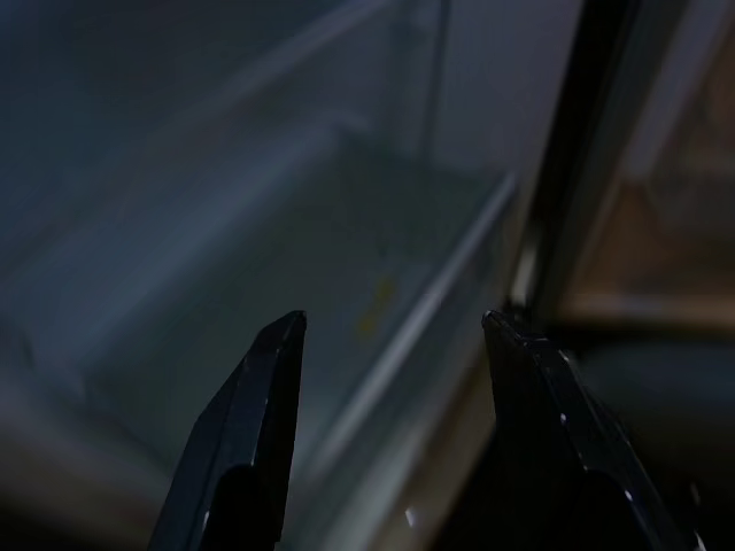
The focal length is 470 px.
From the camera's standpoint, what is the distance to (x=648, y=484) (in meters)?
0.063

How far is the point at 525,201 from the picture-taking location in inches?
19.70

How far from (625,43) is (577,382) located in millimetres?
369

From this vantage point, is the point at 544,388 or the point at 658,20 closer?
the point at 544,388

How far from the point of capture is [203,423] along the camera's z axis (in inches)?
2.86

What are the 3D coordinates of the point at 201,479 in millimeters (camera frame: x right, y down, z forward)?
(-24, 28, 64)

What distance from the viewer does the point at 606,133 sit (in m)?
0.399

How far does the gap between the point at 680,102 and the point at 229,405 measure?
1.394 feet

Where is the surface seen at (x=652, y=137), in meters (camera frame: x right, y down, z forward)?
(0.236, -0.115, 0.393)

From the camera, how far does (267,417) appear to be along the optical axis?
7.4 cm

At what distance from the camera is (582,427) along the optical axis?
7.0cm

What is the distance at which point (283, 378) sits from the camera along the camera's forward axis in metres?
0.084

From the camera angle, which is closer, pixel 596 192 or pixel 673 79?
pixel 673 79

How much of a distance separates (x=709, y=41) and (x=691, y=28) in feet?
0.057

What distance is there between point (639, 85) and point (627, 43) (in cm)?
3.4

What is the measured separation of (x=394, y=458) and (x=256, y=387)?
17.36 inches

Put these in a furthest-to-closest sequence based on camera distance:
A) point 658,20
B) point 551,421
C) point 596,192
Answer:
point 596,192, point 658,20, point 551,421

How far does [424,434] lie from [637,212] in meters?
0.315

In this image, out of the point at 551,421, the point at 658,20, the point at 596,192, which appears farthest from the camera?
the point at 596,192

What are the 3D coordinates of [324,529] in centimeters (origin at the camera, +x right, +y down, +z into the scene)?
(-4.5, 23.7, 43.4)

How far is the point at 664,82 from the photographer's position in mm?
356

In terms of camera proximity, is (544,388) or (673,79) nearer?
(544,388)

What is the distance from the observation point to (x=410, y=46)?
429mm
